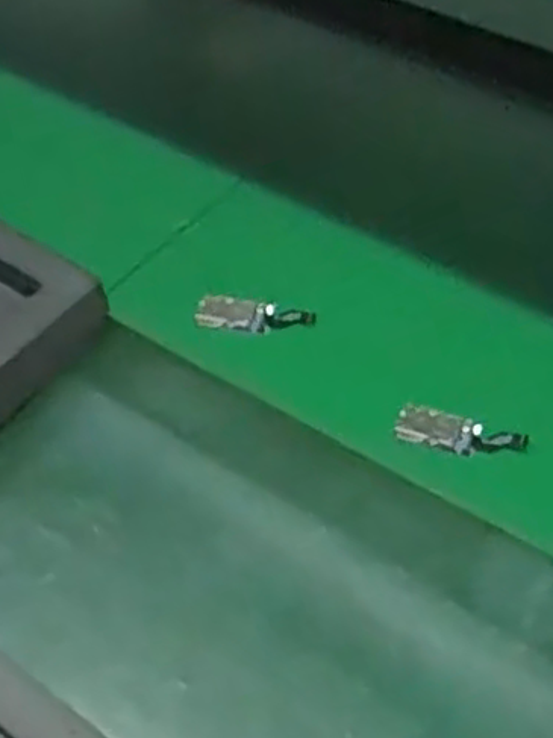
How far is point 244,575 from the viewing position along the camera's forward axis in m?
0.410

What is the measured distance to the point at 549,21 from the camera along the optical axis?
727 millimetres

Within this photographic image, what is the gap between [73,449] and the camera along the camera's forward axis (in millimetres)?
457

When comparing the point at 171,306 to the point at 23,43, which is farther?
the point at 23,43

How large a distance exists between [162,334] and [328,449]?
0.125 meters

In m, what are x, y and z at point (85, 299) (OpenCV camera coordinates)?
(-0.090, -0.031, 0.474)

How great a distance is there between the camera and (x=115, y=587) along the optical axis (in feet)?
1.352

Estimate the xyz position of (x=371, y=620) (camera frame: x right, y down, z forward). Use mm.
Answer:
(39, 103, 392)

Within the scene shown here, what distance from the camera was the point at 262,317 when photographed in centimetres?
51.6

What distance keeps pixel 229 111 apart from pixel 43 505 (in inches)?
17.97

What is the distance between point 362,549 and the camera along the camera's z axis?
0.415m

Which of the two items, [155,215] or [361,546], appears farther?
[155,215]

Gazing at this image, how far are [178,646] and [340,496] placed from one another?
98 millimetres

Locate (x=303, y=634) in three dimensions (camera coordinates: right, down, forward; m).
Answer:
(0.011, 0.108, 0.390)

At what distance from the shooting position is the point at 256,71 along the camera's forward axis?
0.789 m

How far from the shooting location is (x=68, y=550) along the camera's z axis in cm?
42.6

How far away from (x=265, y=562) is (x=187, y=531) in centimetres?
3.8

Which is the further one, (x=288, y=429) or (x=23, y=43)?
(x=23, y=43)

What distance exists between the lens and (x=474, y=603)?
0.394 metres

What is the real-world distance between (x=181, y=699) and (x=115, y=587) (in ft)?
0.197

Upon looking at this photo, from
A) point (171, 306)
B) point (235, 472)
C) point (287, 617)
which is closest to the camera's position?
point (287, 617)

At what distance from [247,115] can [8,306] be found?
1.220 feet

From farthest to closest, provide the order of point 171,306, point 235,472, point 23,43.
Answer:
point 23,43 → point 171,306 → point 235,472
